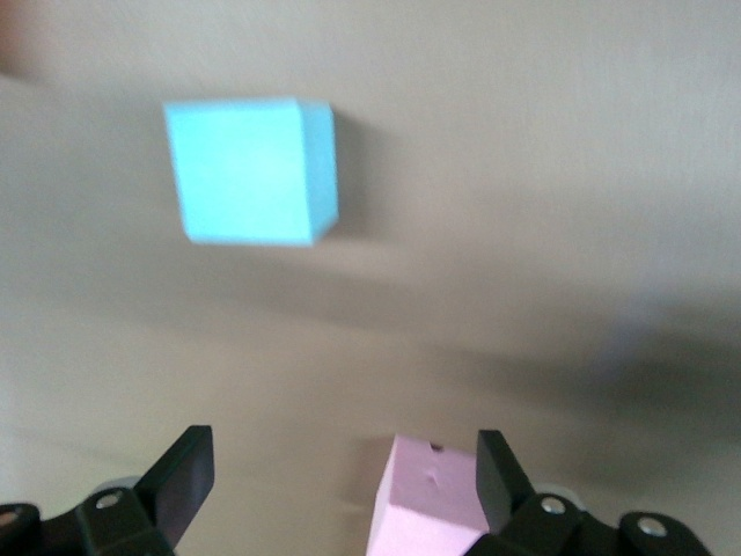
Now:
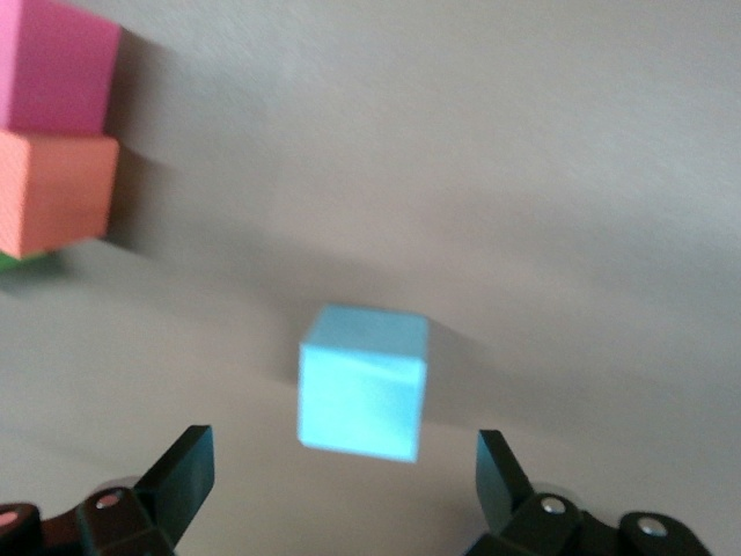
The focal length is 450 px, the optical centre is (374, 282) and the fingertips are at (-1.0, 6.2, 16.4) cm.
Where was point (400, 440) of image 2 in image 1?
[295, 218]
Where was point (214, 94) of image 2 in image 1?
out of view
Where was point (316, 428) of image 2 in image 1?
[202, 217]
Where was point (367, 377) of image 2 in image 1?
[242, 126]
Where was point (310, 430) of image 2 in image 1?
[196, 220]
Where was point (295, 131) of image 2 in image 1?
out of view
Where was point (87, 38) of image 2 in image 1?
out of view
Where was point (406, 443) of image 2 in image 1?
[302, 220]
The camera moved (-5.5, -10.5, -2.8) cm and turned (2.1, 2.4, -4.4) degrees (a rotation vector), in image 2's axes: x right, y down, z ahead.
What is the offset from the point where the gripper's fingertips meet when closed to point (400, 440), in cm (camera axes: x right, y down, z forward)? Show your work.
In image 1: (295, 218)
Lens distortion: small
Without the rotation = (295, 218) rotated by (-2.1, -2.4, 4.4) degrees = (280, 228)
Parallax in y = 228 - 440 = -212 px
Pixels from centre = 228 - 282 = -54 px
Depth = (focal length × move down - pixels from centre × move ahead) / parallax = (450 × (-10.5) - (-54) × (-2.8)) / (-212) = (-4725 - 151.2) / (-212) = -4876.2 / (-212) = 23.0 cm
Right of the camera = (x - centre x) × depth / focal length = (400 - 374) × 23.0 / 450 = 1.3 cm
Down from the camera = (y - centre y) × depth / focal length = (440 - 282) × 23.0 / 450 = 8.1 cm
From the fingertips = (right, down, depth) - fingertips = (1.3, 8.1, 23.0) - (-1.0, 6.2, 16.4) = (2.3, 1.9, 6.6) cm
Between the fingers? no
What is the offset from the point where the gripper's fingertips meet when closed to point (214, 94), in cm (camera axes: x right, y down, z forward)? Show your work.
In image 1: out of view, so can't triangulate
Estimated depth ≈ 24.5 cm
Right of the camera ≈ -8.8 cm
Down from the camera ≈ -10.4 cm
From the fingertips = (right, down, depth) - fingertips = (-8.8, -10.4, 24.5) - (-1.0, 6.2, 16.4) = (-7.8, -16.6, 8.1) cm
Between the fingers? no
